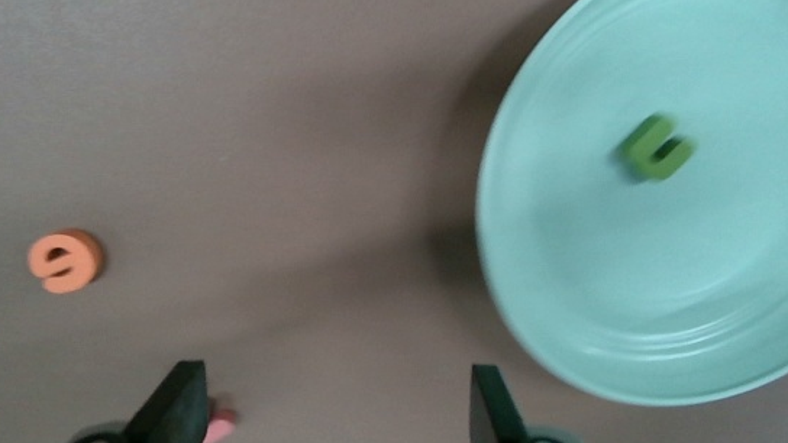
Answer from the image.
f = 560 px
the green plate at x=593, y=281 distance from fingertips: 14.1 cm
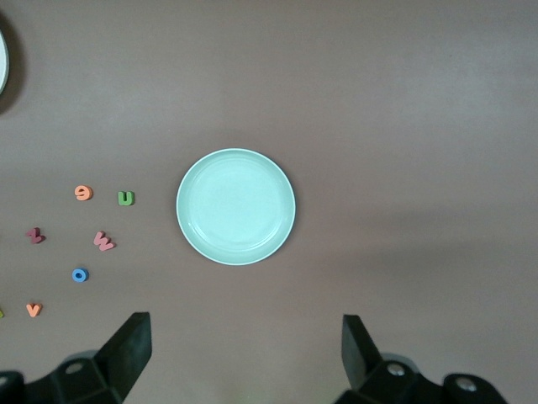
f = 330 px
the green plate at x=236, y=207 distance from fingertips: 40.8 cm
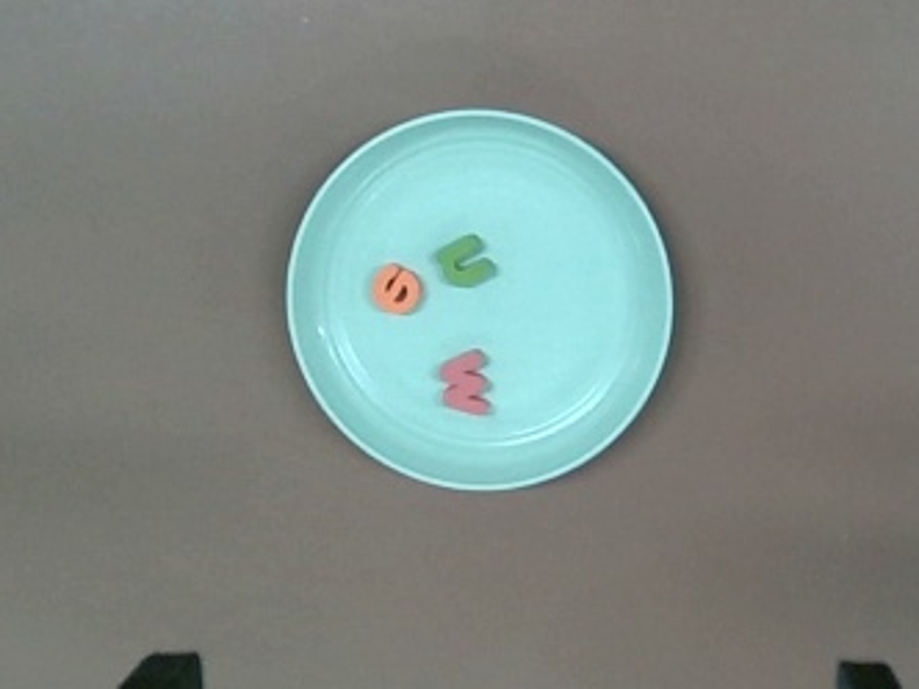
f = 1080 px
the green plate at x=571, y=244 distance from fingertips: 41.1 cm
